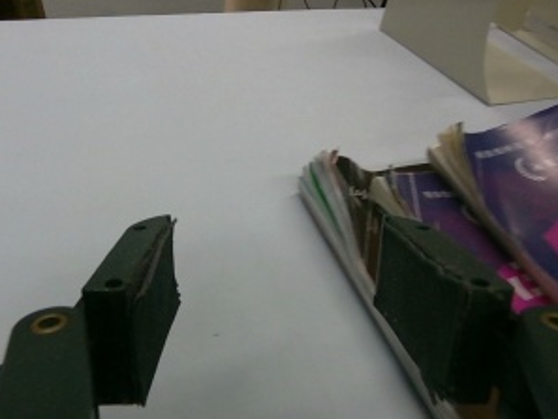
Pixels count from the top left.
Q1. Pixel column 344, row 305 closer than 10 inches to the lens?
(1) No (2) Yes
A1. 2

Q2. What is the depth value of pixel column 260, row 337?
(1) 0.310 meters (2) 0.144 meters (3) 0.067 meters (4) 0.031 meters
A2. 2

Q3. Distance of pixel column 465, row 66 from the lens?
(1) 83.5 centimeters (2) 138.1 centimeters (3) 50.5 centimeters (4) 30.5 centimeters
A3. 4

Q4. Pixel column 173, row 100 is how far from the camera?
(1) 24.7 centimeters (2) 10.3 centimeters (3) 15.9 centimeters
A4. 1

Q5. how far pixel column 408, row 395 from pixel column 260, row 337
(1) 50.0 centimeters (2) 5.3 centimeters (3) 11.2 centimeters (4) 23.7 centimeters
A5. 2

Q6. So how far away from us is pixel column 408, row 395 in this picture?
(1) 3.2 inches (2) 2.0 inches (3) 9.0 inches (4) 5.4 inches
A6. 4

